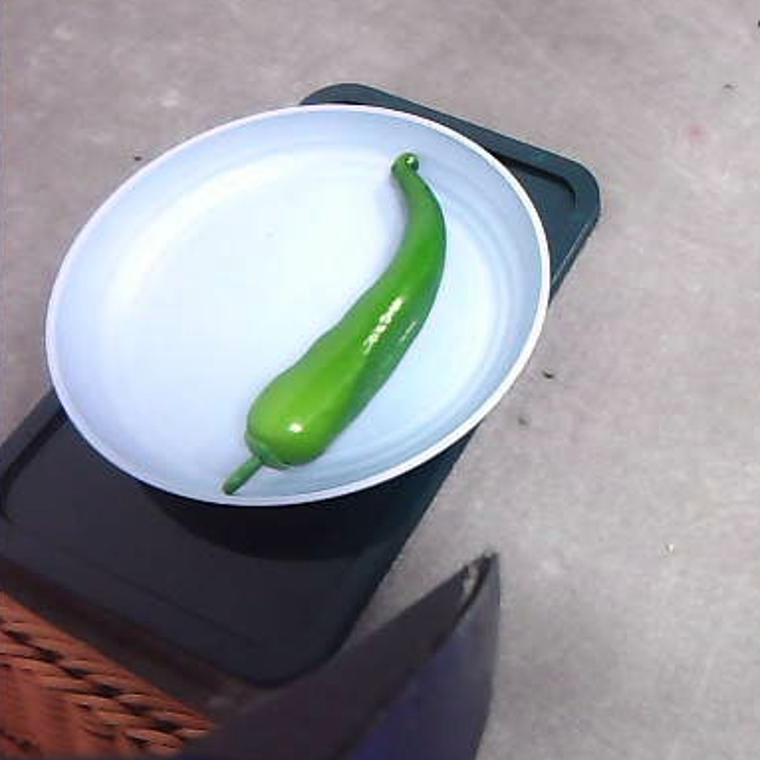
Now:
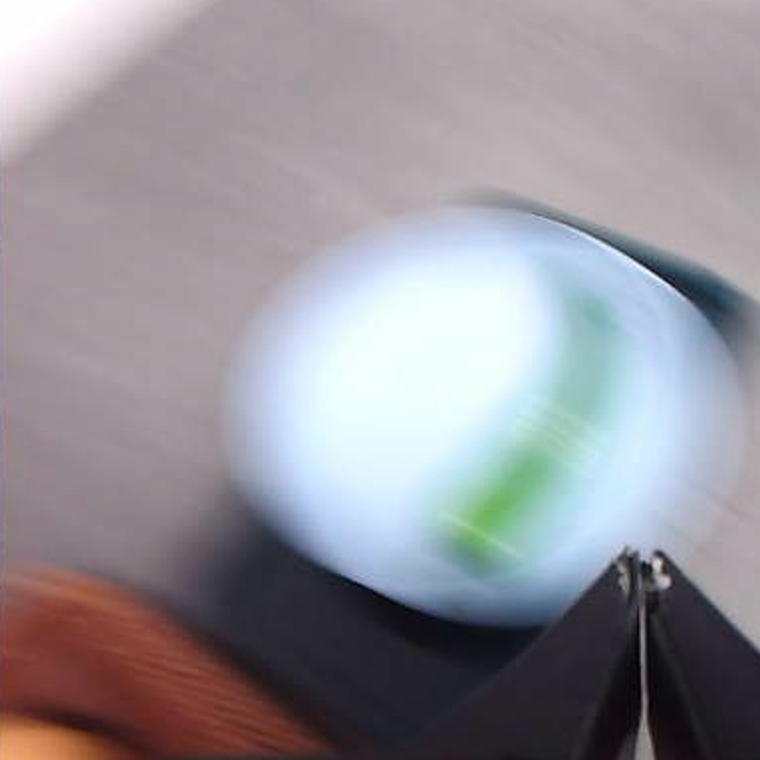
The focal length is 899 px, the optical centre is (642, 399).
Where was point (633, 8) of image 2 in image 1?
out of view
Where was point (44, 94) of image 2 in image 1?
out of view
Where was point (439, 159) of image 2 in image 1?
[267, 48]
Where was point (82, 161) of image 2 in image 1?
out of view
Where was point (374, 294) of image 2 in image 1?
[198, 197]
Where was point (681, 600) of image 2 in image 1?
on the gripper
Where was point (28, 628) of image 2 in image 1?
out of view
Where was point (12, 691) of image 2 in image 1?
out of view
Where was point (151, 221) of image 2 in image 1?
out of view
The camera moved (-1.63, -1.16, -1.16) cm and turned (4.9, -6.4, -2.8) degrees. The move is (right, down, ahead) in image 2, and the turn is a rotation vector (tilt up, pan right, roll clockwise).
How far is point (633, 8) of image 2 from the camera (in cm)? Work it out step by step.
Match in image 1: out of view, so can't triangulate
Depth ≈ 59.1 cm
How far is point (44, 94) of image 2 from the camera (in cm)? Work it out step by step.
Match in image 1: out of view, so can't triangulate
Depth ≈ 56.9 cm
